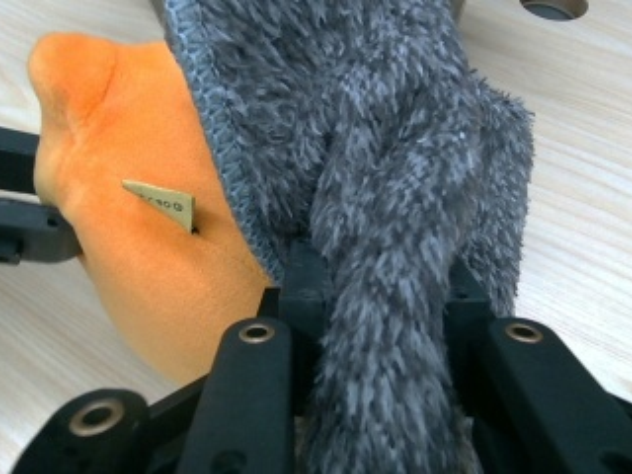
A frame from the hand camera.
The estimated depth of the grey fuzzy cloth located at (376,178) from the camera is 8.9 centimeters.
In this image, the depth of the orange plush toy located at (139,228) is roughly 10.4 centimeters.
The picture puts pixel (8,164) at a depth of 13.7 centimeters.
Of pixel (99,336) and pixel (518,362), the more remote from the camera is pixel (99,336).
